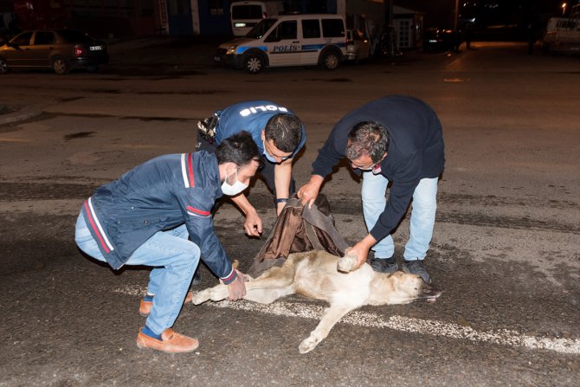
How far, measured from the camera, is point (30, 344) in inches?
139

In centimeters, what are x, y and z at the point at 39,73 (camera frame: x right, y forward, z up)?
(-1025, 2097, 492)

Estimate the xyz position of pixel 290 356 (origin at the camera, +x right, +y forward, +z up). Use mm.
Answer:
(3, 3357, -1066)

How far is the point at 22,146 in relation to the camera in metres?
9.18

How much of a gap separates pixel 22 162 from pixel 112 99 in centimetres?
638

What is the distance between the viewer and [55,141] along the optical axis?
944 centimetres

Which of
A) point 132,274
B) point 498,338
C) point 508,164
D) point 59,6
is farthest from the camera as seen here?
point 59,6

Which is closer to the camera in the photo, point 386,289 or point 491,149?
point 386,289

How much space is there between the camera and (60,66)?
790 inches

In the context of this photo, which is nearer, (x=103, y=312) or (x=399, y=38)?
(x=103, y=312)

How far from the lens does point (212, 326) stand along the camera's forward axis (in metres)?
3.71

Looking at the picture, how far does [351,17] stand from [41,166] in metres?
18.1

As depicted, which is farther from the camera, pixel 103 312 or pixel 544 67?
pixel 544 67

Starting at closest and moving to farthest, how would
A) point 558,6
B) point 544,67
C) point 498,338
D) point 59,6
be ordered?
point 498,338 → point 544,67 → point 59,6 → point 558,6

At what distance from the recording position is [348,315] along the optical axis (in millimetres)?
3809

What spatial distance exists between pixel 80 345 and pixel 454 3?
1876 inches

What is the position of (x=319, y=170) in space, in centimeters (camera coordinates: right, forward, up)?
(23, 411, 18)

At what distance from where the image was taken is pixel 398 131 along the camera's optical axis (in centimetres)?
341

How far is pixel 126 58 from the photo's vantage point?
26.5m

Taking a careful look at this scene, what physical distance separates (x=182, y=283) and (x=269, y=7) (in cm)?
2710

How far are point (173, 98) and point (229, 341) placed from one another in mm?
11460

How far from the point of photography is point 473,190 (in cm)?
632

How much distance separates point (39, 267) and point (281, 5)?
2699 centimetres
